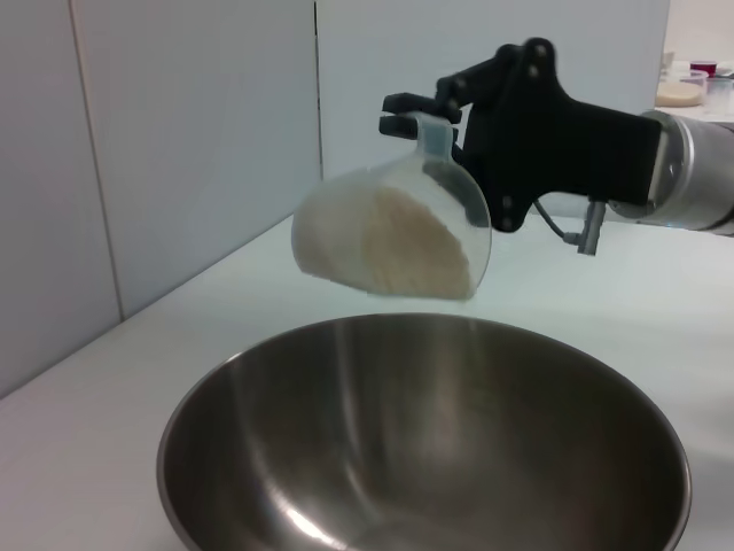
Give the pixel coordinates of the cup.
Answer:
(391,235)

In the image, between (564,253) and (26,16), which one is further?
(564,253)

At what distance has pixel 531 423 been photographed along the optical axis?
378mm

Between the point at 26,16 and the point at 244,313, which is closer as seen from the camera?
the point at 26,16

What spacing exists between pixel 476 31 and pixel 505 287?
31.1 cm

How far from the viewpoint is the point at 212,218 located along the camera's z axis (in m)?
0.69

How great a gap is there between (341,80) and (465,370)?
0.54 meters

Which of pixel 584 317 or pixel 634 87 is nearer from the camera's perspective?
pixel 584 317

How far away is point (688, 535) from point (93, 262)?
1.464ft

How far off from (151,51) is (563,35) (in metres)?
0.43

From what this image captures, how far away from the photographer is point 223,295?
643mm

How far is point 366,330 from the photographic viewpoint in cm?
39.9

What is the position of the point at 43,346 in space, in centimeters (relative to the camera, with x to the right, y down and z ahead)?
(-23.2, 5.0, 51.7)

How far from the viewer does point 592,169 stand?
1.198 ft

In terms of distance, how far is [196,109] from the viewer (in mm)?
641

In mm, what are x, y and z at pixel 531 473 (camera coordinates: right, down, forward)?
(92, 104, 375)

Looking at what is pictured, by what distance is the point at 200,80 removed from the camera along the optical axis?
0.64m

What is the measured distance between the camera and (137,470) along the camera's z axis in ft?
1.37
